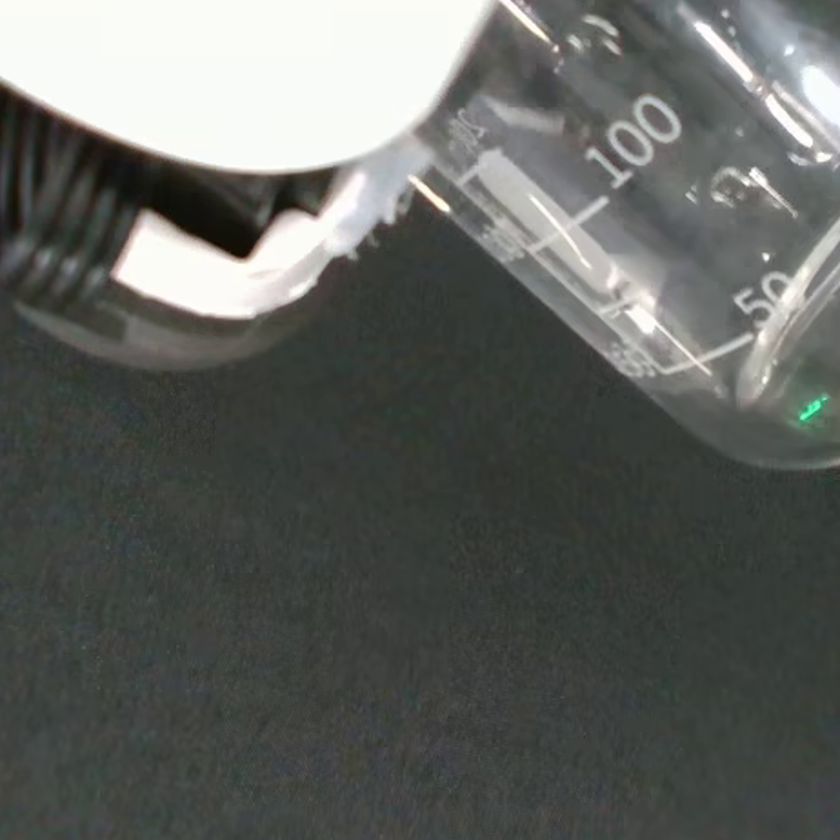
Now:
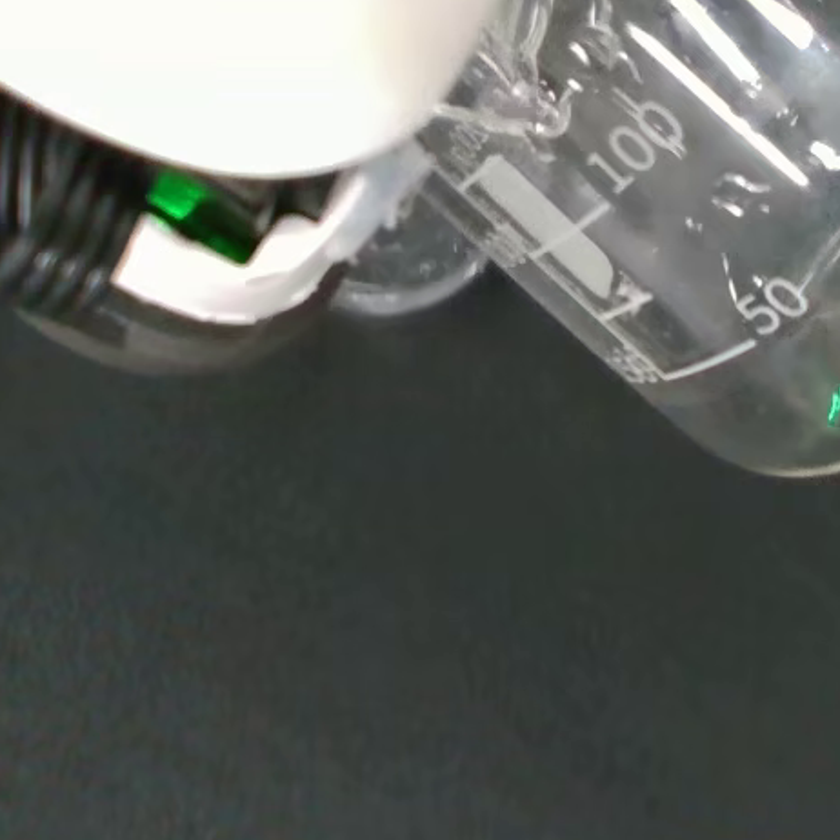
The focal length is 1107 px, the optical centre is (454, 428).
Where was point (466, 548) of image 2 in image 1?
[353, 372]
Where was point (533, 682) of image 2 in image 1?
[426, 507]
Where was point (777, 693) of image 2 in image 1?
[665, 506]
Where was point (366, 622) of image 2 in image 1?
[248, 453]
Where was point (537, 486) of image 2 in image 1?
[428, 304]
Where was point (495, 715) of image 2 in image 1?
[388, 541]
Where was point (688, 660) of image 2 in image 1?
[580, 479]
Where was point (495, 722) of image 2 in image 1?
[388, 548]
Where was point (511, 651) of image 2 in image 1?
[404, 477]
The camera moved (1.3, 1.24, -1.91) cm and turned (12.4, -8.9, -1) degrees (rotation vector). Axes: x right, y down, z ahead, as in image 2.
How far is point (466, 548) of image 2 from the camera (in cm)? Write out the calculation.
Match in image 1: (353, 372)
Lens distortion: small
Corrected for the turn = (353, 372) rotated by (-12.4, 8.9, 1) degrees = (525, 613)
Shift in y = 613 − 548 = 65 px
Pixels from centre = 613 − 428 = 185 px
Depth = (focal length × move down − pixels from centre × move ahead) / shift = (1107 × 1.24 − 185 × (-1.91)) / 65 = (1372.68 − (-353.35)) / 65 = 1726.03 / 65 = 26.6 cm
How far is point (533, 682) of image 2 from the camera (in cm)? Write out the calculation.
Match in image 1: (426, 507)
Lens distortion: small
Corrected for the turn = (426, 507) rotated by (-12.4, 8.9, 1) degrees = (598, 759)
Shift in y = 759 − 682 = 77 px
Pixels from centre = 759 − 428 = 331 px
Depth = (focal length × move down − pixels from centre × move ahead) / shift = (1107 × 1.24 − 331 × (-1.91)) / 77 = (1372.68 − (-632.21)) / 77 = 2004.89 / 77 = 26.0 cm
